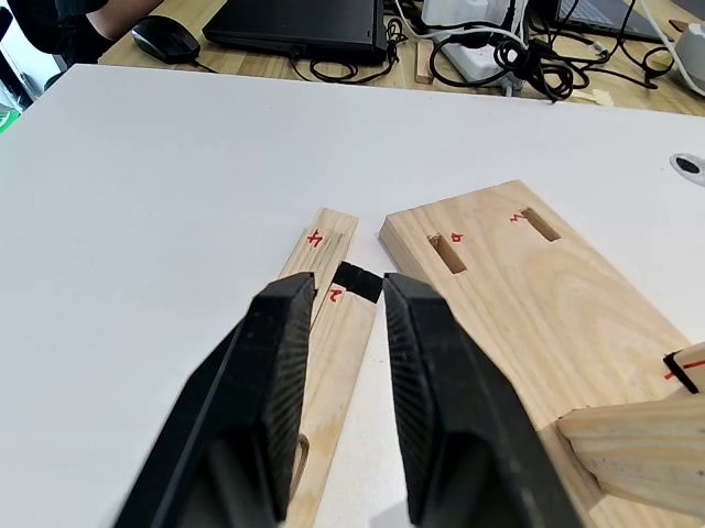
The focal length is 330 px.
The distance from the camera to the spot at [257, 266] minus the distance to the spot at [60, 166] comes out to -48 millimetres.
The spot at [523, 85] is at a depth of 473 millimetres.
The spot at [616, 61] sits 556 millimetres from the camera.
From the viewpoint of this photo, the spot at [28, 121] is 337 millimetres away.
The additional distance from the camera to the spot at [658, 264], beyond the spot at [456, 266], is 39 millimetres.
